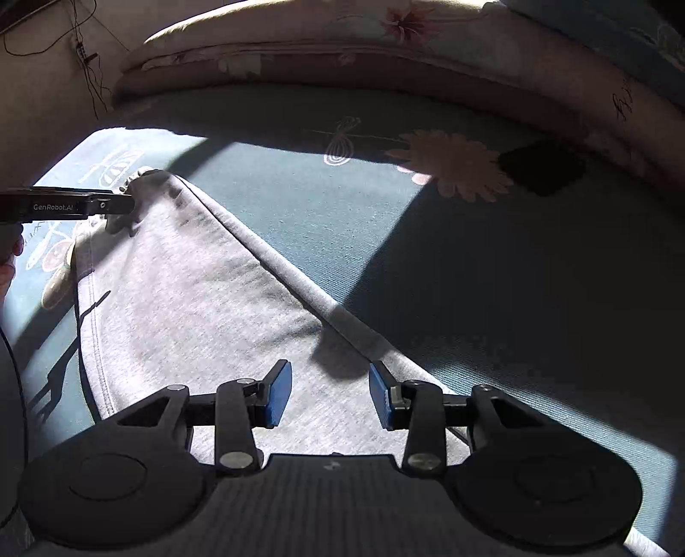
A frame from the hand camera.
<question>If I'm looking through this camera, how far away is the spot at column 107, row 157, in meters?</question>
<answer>0.461 metres.</answer>
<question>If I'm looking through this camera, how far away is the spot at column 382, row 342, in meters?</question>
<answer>0.209 metres.</answer>
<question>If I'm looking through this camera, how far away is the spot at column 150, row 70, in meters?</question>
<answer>0.646 metres.</answer>
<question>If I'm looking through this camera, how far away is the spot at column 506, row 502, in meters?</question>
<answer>0.041 metres.</answer>
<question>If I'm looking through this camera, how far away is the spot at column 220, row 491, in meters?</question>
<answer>0.047 metres.</answer>
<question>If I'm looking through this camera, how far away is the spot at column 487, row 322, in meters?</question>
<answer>0.209 metres.</answer>
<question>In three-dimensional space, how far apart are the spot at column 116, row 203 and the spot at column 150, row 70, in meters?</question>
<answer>0.738 metres.</answer>
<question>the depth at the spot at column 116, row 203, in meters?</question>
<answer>0.270 metres.</answer>
